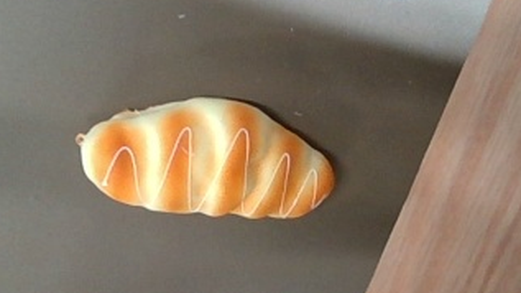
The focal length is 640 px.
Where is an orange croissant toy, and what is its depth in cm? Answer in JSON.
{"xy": [207, 160], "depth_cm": 31.7}
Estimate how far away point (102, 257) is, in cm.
36.1
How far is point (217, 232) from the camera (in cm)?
37.7
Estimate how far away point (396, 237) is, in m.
0.20
